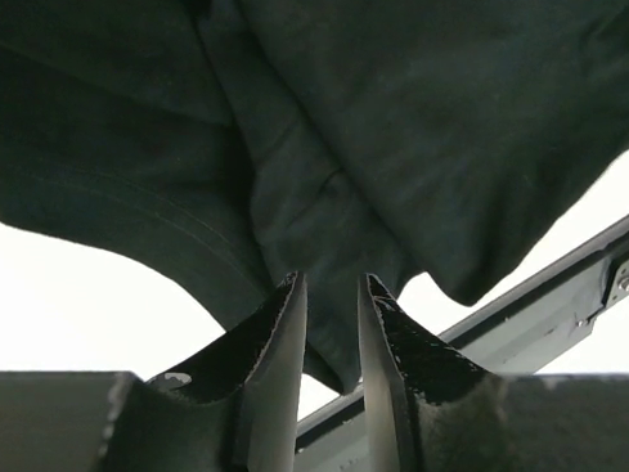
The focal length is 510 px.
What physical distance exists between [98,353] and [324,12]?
171mm

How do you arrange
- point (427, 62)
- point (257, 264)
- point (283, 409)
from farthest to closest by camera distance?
point (257, 264) > point (427, 62) > point (283, 409)

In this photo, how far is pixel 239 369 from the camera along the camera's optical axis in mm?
80

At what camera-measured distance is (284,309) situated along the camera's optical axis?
0.114 metres

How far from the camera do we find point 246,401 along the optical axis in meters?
0.069

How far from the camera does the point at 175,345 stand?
240 mm

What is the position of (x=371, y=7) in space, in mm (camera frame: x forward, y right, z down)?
(138, 15, -63)

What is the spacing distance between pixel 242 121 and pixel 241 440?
0.122 meters

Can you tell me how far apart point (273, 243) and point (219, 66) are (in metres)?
0.074

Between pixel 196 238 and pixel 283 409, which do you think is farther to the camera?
pixel 196 238

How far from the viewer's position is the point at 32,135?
0.487 ft

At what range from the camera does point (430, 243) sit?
0.779 ft

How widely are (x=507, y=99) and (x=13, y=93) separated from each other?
7.09 inches

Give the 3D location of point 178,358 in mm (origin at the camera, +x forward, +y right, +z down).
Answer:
(246, -67, 59)

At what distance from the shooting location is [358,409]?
1.240ft

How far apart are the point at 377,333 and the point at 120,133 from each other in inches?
4.18

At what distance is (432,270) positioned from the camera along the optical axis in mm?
248

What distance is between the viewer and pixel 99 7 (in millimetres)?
135

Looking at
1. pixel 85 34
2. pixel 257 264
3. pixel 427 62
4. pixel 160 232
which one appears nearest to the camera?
pixel 85 34

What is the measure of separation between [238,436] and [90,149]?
0.406ft

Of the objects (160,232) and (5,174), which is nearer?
(5,174)

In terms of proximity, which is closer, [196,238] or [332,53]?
[332,53]

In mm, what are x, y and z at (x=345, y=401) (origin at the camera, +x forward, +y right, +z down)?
(366, 21, 121)
